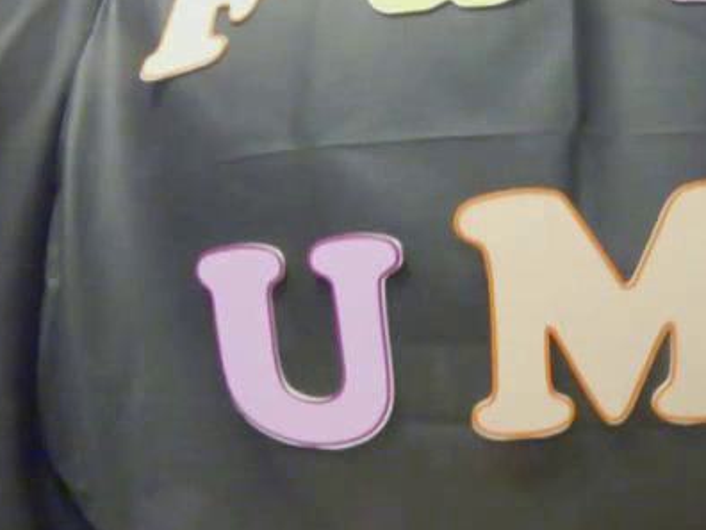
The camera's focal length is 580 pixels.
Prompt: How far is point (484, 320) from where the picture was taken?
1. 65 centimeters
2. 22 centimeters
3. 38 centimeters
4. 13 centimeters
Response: 1.

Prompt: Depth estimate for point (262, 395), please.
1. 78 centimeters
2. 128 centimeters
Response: 1.

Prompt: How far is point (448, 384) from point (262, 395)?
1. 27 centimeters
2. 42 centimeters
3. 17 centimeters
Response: 1.

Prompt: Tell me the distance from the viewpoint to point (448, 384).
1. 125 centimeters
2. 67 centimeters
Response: 2.

